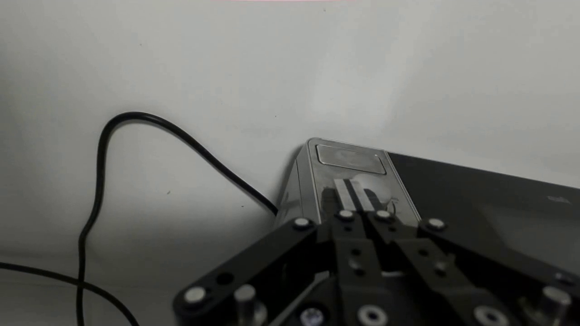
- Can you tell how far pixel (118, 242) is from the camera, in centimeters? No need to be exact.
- 38 cm or so.
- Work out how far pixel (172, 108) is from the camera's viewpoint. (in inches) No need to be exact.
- 11 in from the camera.
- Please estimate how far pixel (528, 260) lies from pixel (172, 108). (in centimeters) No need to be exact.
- ~26 cm
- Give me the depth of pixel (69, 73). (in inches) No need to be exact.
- Maybe 10 in.
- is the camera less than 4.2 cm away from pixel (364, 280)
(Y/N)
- N
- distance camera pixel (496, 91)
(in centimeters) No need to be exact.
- Roughly 27 cm from the viewpoint.
